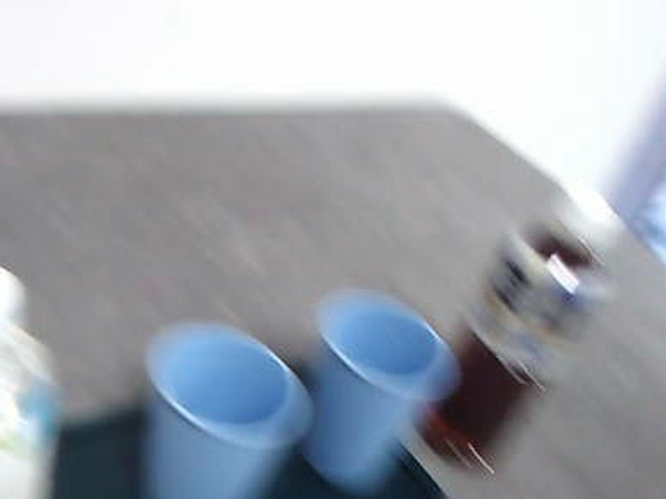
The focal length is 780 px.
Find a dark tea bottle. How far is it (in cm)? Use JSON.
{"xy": [544, 284], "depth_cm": 49.1}
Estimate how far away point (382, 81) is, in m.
1.068
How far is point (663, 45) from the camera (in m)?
1.385
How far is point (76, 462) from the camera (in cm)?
49.6
